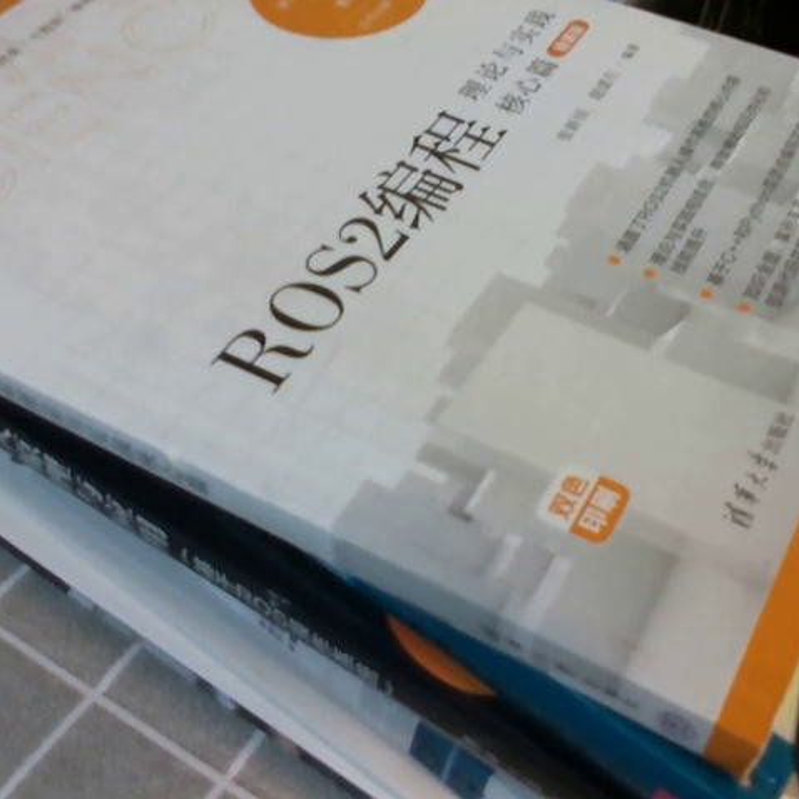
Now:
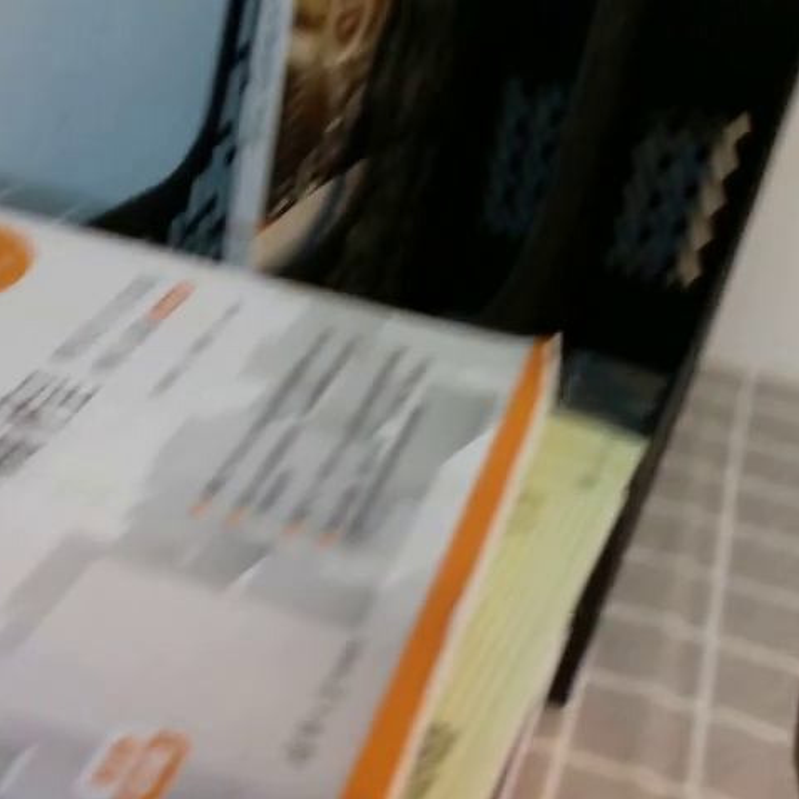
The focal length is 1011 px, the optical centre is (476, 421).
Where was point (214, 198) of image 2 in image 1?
out of view
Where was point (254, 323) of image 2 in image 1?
[658, 64]
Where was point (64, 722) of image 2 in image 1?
[513, 456]
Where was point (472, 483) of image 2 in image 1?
out of view
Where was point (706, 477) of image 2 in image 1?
out of view
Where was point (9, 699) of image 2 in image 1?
[461, 428]
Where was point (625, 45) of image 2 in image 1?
out of view
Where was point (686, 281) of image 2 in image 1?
out of view
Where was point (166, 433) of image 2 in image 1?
[577, 181]
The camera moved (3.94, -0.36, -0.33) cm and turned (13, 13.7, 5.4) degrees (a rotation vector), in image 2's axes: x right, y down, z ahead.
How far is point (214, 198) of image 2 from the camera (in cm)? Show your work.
Same point in image 1: out of view, so can't triangulate
Estimated depth ≈ 48.3 cm
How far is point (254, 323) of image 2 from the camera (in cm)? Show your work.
Same point in image 1: (658, 64)
Lens distortion: small
Corrected for the turn = (658, 64) rotated by (-13, -13.7, -5.4) degrees = (389, 306)
Disparity in x = 389 − 254 = 135 px
Pixels from centre = 389 − 476 = -87 px
Depth = (focal length × move right − pixels from centre × move ahead) / disparity = (1011 × 3.94 − (-87) × (-0.33)) / 135 = (3983.34 − 28.71) / 135 = 3954.63 / 135 = 29.3 cm
